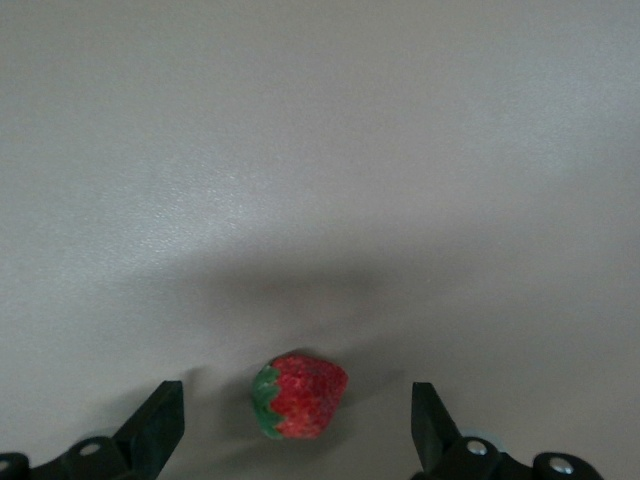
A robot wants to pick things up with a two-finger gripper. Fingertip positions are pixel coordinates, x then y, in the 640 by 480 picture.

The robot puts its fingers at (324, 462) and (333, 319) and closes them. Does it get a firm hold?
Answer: Yes

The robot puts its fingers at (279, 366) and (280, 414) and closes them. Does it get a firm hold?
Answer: No

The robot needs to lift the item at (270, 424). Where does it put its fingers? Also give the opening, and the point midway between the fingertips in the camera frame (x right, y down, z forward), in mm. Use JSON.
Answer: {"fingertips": [[298, 327], [301, 450]], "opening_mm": 52, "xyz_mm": [-10, 61, 163]}

